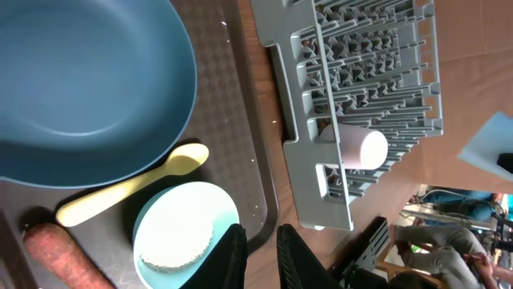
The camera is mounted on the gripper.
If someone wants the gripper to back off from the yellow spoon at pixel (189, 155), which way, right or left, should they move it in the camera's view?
right

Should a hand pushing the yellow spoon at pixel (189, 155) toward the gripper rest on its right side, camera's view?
no

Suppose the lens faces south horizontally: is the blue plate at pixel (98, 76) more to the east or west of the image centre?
east

